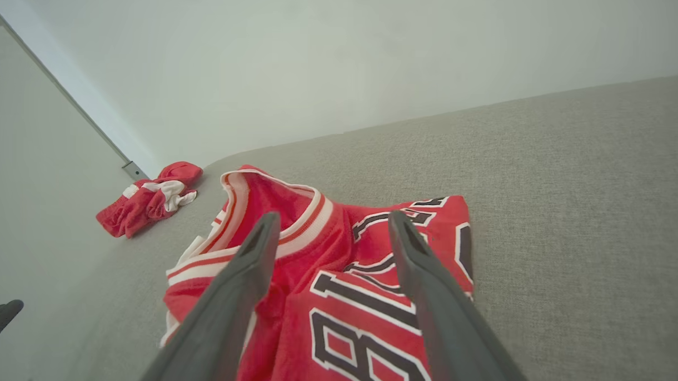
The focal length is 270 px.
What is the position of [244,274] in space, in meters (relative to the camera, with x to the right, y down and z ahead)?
(-0.028, 0.024, 0.078)

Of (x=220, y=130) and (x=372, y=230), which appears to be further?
(x=220, y=130)

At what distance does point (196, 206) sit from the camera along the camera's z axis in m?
0.423

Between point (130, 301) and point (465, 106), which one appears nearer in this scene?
point (130, 301)

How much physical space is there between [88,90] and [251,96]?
679 mm

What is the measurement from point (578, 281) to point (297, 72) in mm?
593

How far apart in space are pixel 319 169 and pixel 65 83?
3.439 feet

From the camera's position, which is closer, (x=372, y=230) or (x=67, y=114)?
(x=372, y=230)

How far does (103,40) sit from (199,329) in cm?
106.2

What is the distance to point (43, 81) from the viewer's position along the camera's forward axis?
82.8 cm

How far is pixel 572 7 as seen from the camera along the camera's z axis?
36.4 cm

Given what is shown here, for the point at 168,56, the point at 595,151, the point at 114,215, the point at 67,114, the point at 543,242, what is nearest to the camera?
the point at 543,242

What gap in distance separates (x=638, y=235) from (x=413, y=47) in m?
0.437

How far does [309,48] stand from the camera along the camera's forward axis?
55.7 cm

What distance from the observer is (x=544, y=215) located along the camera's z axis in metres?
0.171

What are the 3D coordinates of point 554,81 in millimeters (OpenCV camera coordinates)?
(336, -170, 420)

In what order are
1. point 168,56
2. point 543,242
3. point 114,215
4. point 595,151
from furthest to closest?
point 168,56
point 114,215
point 595,151
point 543,242

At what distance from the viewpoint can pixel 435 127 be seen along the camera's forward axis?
334 mm

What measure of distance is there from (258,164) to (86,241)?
0.837 metres

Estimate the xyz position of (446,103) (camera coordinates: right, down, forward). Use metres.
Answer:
(0.198, -0.161, 0.509)

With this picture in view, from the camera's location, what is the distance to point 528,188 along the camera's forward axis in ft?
0.635

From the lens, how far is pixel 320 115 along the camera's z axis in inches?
25.17

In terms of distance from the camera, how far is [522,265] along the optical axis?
152 mm
